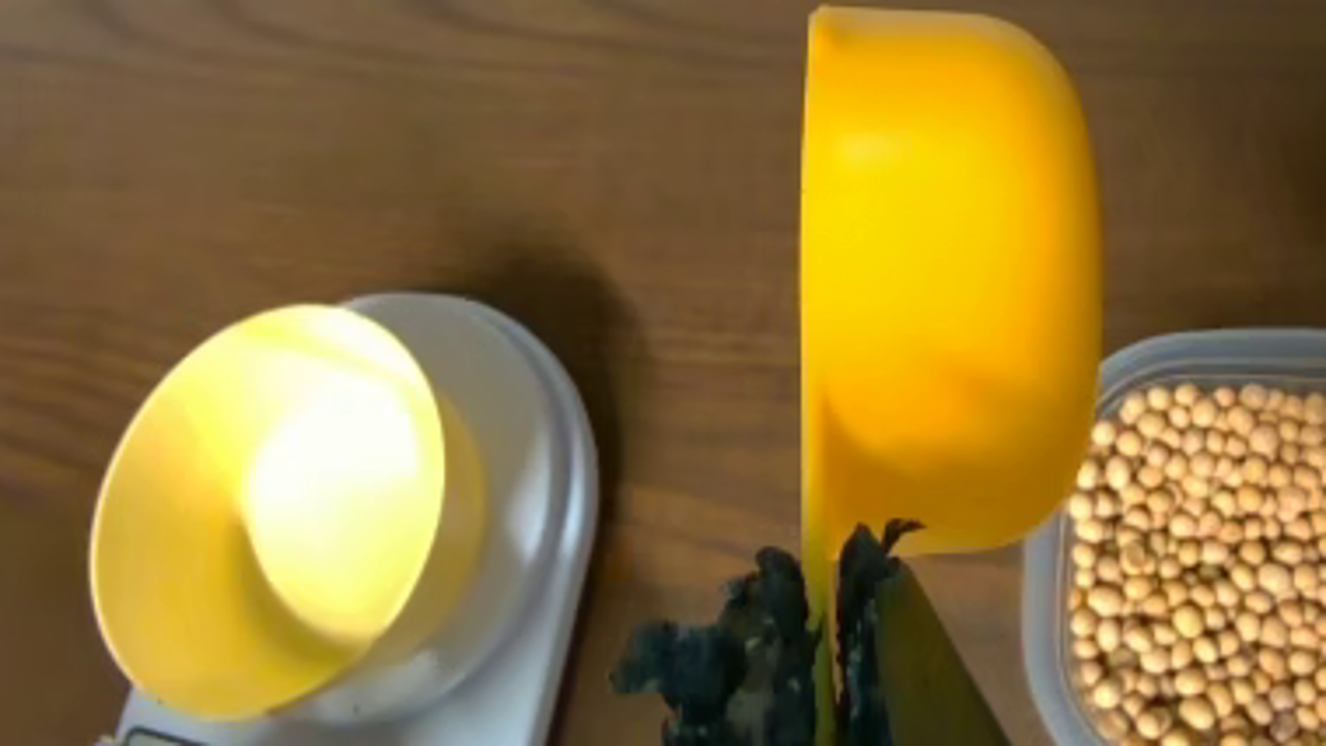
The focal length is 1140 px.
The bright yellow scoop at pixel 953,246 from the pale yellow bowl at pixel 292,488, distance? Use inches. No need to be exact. The distance is about 13 in.
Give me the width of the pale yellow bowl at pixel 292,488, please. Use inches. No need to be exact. About 5 in, judging by the image.
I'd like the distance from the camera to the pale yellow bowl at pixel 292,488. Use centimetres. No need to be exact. That's 37 cm.
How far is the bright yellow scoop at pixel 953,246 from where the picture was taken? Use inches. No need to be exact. It's about 4 in away.
